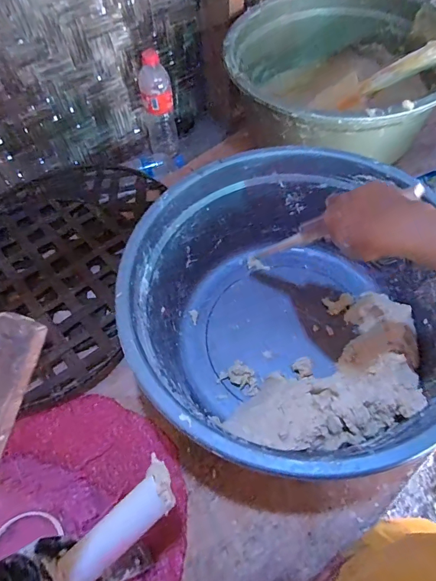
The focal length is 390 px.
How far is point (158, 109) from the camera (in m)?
0.810
